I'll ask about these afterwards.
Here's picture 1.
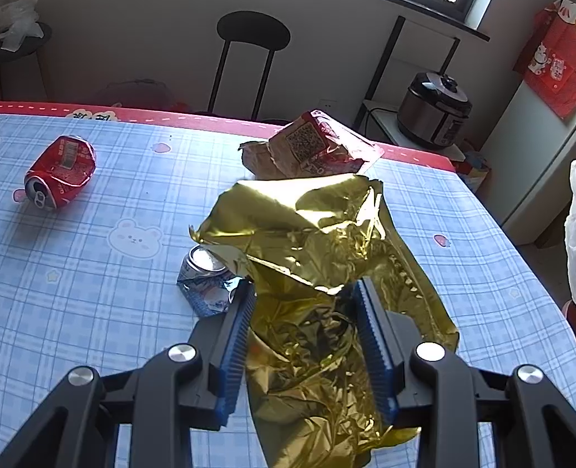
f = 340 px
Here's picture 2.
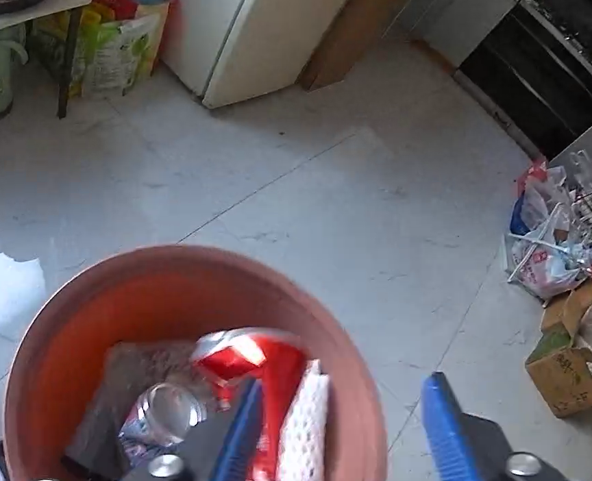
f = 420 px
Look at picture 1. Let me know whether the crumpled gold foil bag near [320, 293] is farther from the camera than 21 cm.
no
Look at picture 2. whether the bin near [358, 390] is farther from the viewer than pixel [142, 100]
no
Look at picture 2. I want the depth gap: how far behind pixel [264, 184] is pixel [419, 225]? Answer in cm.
The gap is 23.3 cm.
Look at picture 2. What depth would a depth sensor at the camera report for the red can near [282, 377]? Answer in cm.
Estimated at 29.6 cm.
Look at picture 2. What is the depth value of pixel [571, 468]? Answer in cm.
Depth: 122.0 cm.
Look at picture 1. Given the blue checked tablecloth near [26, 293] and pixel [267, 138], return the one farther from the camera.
It would be pixel [267, 138].
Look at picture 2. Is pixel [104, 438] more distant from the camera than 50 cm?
no
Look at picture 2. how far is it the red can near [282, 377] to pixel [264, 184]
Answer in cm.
Roughly 107.7 cm.
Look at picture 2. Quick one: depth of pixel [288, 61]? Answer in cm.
I'd estimate 147.6 cm.
